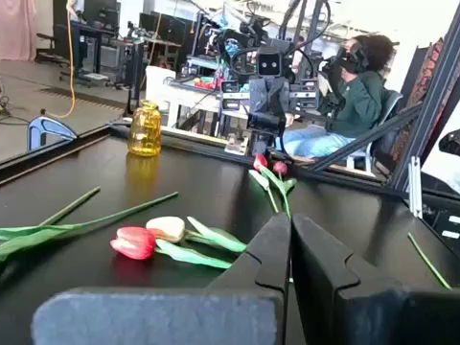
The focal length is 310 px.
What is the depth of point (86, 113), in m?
3.82
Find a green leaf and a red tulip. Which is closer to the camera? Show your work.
Green leaf: at (219, 236), depth: about 39.4 cm
Red tulip: at (132, 243), depth: about 34.4 cm
Depths: 34.4 < 39.4
Answer: red tulip
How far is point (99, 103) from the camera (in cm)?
441.5
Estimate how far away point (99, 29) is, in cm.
478.2
